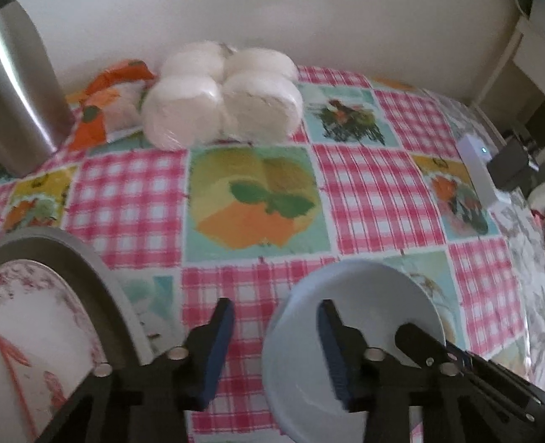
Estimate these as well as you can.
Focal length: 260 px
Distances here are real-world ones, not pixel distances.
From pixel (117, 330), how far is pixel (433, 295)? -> 23.9 cm
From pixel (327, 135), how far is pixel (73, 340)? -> 29.4 cm
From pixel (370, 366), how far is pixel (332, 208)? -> 16.2 cm
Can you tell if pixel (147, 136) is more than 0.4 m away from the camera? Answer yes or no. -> No
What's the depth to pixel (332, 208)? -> 21.8 cm
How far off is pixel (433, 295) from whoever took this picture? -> 19.0 cm
